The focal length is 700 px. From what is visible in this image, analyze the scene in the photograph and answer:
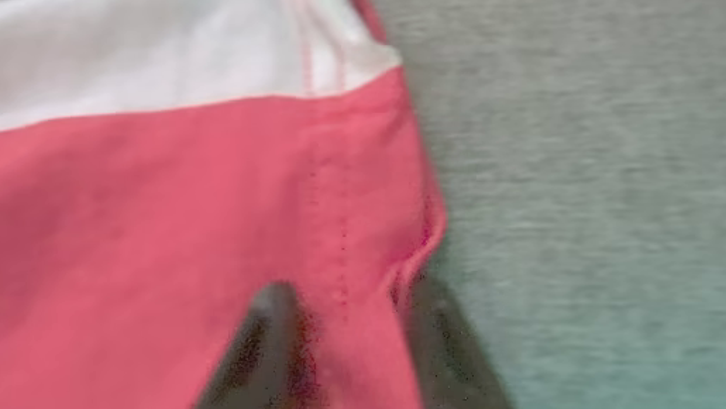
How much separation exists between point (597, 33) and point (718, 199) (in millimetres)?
40

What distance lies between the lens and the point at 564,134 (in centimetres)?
11.5

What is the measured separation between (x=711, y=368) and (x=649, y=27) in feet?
0.208

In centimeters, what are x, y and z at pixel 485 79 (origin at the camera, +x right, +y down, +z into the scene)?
(2.2, -2.2, 12.6)

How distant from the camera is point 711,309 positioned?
0.307 ft

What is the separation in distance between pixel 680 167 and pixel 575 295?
28mm

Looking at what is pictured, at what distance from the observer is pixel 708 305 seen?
0.308 feet

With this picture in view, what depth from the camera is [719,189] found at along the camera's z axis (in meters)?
0.104

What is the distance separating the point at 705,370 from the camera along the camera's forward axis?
8.9 centimetres

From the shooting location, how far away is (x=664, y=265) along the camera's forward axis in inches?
3.86

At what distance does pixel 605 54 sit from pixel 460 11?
0.098 feet

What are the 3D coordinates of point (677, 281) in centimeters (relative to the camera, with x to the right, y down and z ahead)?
(4.3, 1.1, 9.6)

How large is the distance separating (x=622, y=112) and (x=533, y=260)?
0.032 metres

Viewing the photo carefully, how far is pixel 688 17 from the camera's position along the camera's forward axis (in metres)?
0.124

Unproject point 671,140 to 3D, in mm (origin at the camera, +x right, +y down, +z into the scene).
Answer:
(48, -10, 110)

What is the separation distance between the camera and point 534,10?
134 mm

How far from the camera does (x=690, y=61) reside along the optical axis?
11.8cm
